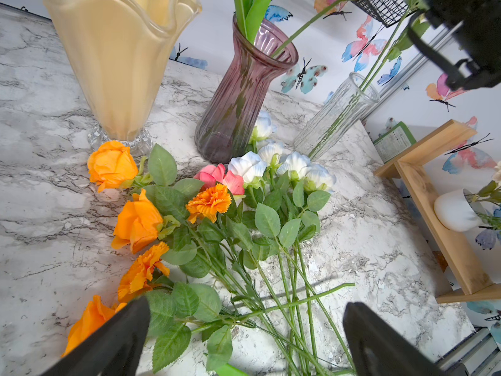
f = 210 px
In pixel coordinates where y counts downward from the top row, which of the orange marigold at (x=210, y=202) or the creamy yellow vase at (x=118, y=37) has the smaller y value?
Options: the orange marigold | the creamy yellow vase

the creamy yellow vase

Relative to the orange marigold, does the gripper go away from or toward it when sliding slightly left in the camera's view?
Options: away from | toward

toward

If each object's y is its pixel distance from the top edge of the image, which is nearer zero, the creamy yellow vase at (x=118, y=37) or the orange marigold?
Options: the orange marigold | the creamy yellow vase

the creamy yellow vase

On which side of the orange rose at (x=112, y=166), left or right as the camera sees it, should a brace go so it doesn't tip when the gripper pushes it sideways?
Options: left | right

left

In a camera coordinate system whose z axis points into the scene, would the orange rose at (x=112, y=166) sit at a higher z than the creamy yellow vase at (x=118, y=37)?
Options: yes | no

yes

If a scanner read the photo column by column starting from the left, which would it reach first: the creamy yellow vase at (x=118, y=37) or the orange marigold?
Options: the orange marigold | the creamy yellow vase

the creamy yellow vase

